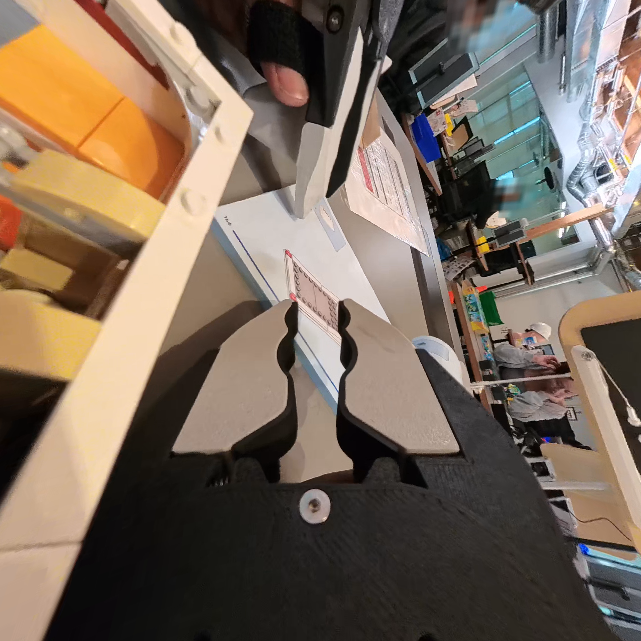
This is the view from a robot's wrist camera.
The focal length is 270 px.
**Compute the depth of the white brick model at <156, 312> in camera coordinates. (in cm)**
4.1

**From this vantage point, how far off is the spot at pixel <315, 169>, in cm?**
15.4

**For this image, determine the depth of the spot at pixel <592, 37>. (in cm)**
408.7

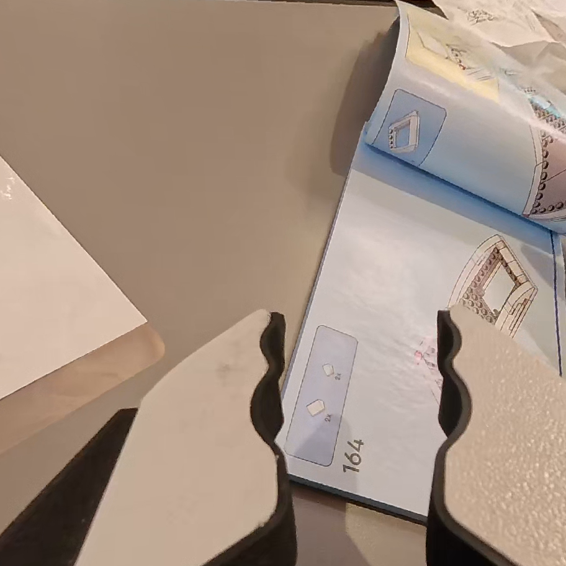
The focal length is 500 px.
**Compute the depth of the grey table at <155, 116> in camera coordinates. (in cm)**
24.2

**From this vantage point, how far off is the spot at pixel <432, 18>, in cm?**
28.5

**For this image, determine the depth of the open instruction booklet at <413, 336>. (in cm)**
20.3

